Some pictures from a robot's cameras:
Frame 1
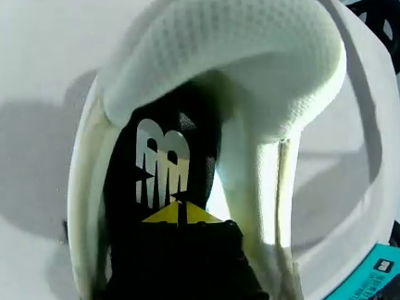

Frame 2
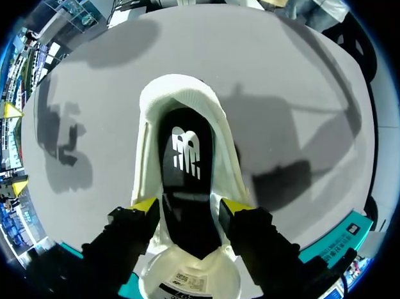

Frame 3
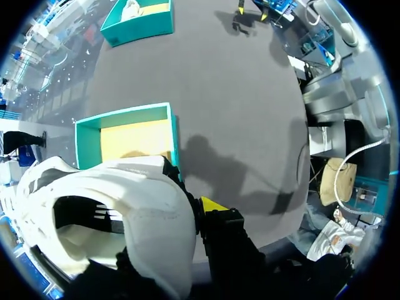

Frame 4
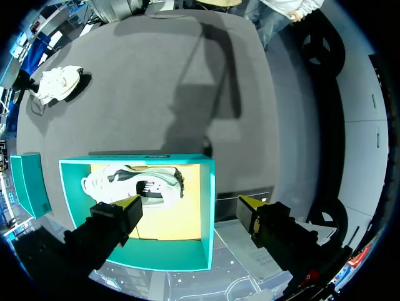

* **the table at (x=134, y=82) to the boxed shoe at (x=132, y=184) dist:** 29.6 centimeters.
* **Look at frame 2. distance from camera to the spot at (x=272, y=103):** 18.0 centimeters.
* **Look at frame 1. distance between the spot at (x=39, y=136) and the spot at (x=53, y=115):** 1.9 centimeters.
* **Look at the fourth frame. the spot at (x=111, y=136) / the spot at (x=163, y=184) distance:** 22.6 centimeters.
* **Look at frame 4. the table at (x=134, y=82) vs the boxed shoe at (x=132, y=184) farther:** The table.
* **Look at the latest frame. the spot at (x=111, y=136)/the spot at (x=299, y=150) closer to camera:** The spot at (x=111, y=136).
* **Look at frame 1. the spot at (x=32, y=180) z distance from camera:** 10.4 centimeters.
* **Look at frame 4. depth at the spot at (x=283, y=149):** 39.7 centimeters.
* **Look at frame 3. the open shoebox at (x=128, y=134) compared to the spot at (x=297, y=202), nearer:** The open shoebox at (x=128, y=134).
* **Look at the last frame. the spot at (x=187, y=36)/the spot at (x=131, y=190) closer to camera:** The spot at (x=131, y=190).
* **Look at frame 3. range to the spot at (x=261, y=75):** 44.3 centimeters.
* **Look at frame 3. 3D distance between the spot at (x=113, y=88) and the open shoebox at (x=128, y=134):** 21.0 centimeters.
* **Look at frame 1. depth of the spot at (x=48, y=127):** 10.8 centimeters.
